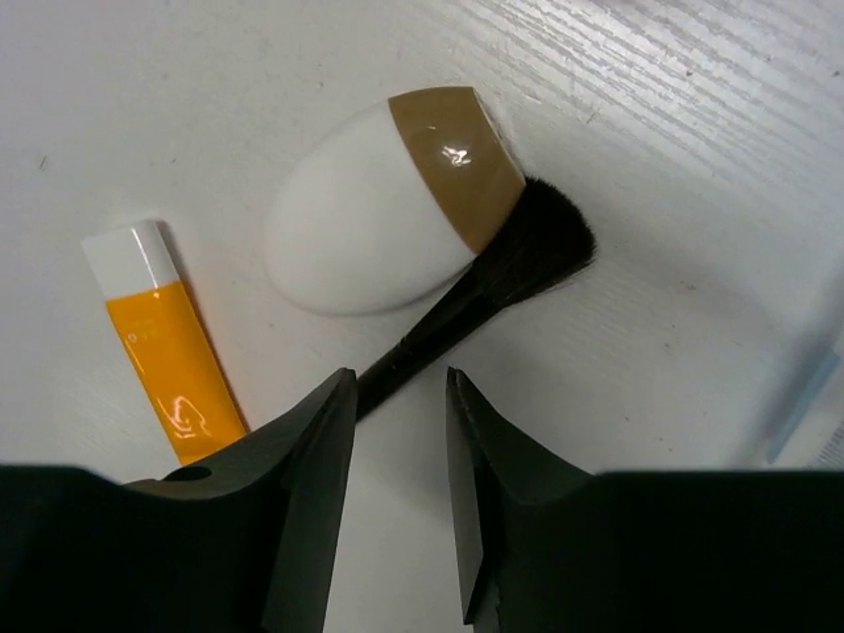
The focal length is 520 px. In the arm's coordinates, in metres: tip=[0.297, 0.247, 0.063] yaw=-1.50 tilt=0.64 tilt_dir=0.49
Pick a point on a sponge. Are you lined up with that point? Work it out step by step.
Sponge: pixel (350, 224)
Spot straight below the gripper: (438, 336)
Gap right in the picture ≈ -0.027 m
Gap up in the picture ≈ 0.040 m
Picture right, in the arm's axes = (cos(yaw), sin(yaw)) = (cos(-1.50), sin(-1.50)) = (0.071, -0.997)
Picture up, in the arm's axes = (-sin(yaw), cos(yaw)) = (0.997, 0.071)
Move = gap right × picture right + gap up × picture up = -0.027 × (0.071, -0.997) + 0.040 × (0.997, 0.071) = (0.038, 0.030) m
Target = tip + move = (0.297, 0.247) + (0.038, 0.030) = (0.335, 0.277) m
Distance to move = √(0.038² + 0.030²) = 0.048 m
Lined up (within 0.02 m)? 0.048 ≥ 0.02, so no
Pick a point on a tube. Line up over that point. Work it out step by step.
Tube: pixel (173, 350)
Spot straight below the gripper: (438, 336)
Gap right in the picture ≈ -0.114 m
Gap up in the picture ≈ -0.017 m
Picture right, in the arm's axes = (cos(yaw), sin(yaw)) = (cos(-1.50), sin(-1.50)) = (0.071, -0.997)
Picture up, in the arm's axes = (-sin(yaw), cos(yaw)) = (0.997, 0.071)
Move = gap right × picture right + gap up × picture up = -0.114 × (0.071, -0.997) + (-0.017) × (0.997, 0.071) = (-0.025, 0.112) m
Target = tip + move = (0.297, 0.247) + (-0.025, 0.112) = (0.272, 0.359) m
Distance to move = √((-0.025)² + 0.112²) = 0.115 m
Lined up already (within 0.02 m)? 0.115 ≥ 0.02, so no
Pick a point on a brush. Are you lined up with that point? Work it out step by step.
Brush: pixel (521, 251)
Spot straight below the gripper: (438, 336)
Gap right in the picture ≈ 0.028 m
Gap up in the picture ≈ 0.034 m
Picture right, in the arm's axes = (cos(yaw), sin(yaw)) = (cos(-1.50), sin(-1.50)) = (0.071, -0.997)
Picture up, in the arm's axes = (-sin(yaw), cos(yaw)) = (0.997, 0.071)
Move = gap right × picture right + gap up × picture up = 0.028 × (0.071, -0.997) + 0.034 × (0.997, 0.071) = (0.036, -0.026) m
Target = tip + move = (0.297, 0.247) + (0.036, -0.026) = (0.333, 0.221) m
Distance to move = √(0.036² + (-0.026)²) = 0.044 m
Lined up (within 0.02 m)? 0.044 ≥ 0.02, so no
